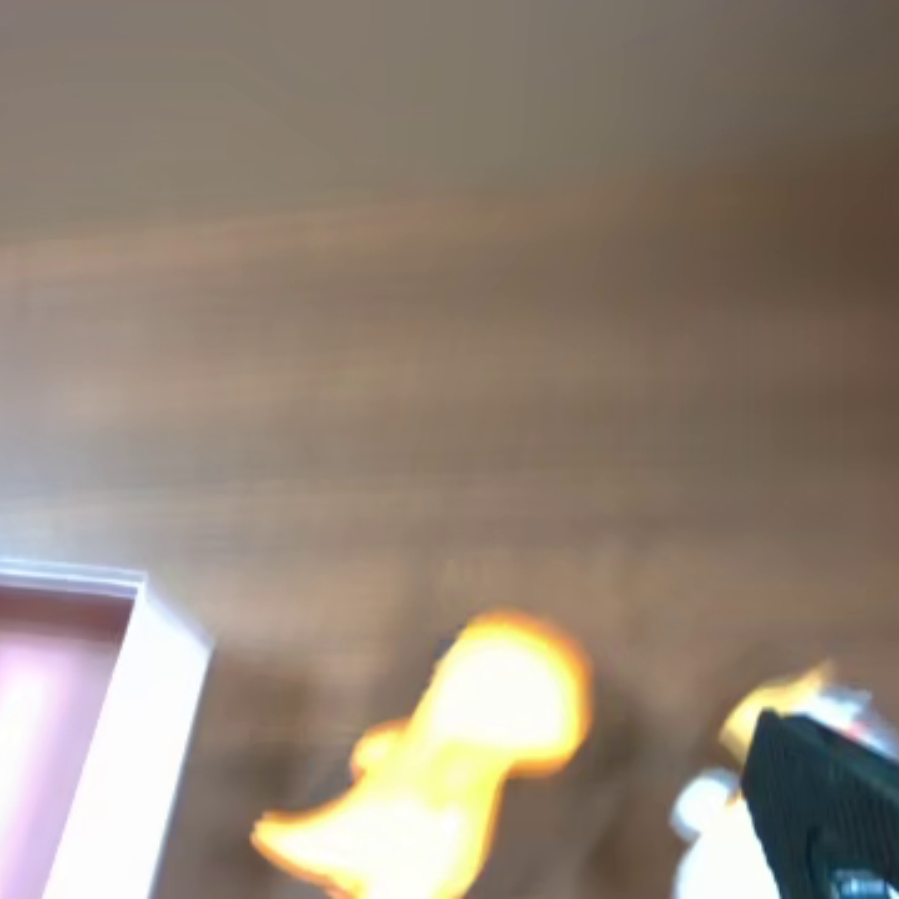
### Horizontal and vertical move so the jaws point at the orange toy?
Right: 0.3 centimeters / down: 20.0 centimeters.

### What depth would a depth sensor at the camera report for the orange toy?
Approximately 31.4 centimeters.

